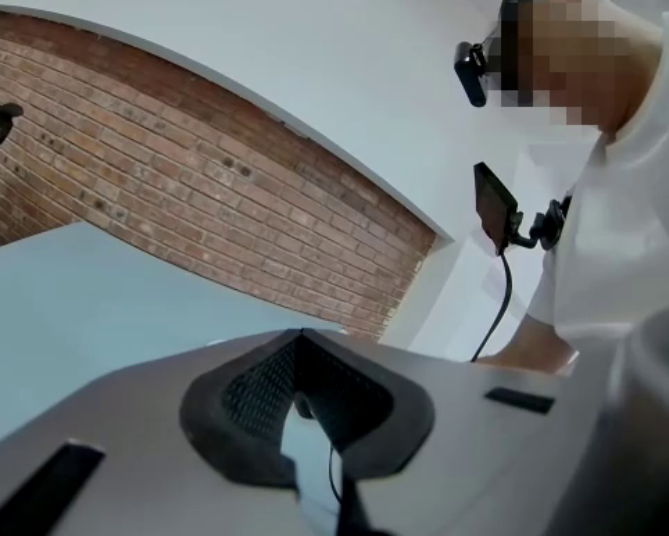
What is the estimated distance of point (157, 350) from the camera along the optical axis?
1.118 ft

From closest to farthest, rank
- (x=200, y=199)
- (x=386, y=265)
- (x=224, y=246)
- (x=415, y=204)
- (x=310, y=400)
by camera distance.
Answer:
(x=310, y=400)
(x=200, y=199)
(x=224, y=246)
(x=415, y=204)
(x=386, y=265)

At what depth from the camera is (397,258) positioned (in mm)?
1117

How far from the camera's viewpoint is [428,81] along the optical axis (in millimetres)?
693

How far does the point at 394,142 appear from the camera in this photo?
71.6 centimetres

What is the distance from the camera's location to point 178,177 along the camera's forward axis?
54.9 centimetres

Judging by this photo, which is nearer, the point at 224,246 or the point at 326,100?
the point at 326,100

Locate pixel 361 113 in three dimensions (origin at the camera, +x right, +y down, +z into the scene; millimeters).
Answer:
(115, -538, 621)

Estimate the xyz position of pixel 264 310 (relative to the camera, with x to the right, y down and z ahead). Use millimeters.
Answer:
(-268, 171, 791)

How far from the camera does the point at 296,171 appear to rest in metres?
0.728

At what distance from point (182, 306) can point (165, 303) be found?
49 millimetres

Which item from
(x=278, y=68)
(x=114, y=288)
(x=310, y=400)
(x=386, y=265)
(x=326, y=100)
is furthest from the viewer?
(x=386, y=265)

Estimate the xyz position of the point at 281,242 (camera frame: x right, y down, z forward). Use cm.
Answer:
(-21.0, -9.9, 80.3)

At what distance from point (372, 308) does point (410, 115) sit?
94.6 cm

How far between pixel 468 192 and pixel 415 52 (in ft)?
2.404

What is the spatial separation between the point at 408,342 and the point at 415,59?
1.375 metres

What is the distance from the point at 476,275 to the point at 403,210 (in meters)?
0.647

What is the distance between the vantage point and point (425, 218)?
0.957 m

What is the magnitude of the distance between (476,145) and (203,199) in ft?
4.458

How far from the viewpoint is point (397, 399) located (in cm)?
6.2

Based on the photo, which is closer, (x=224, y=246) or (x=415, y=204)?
(x=224, y=246)

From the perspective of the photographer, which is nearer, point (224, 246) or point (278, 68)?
point (278, 68)

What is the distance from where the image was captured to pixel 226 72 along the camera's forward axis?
1.294 ft
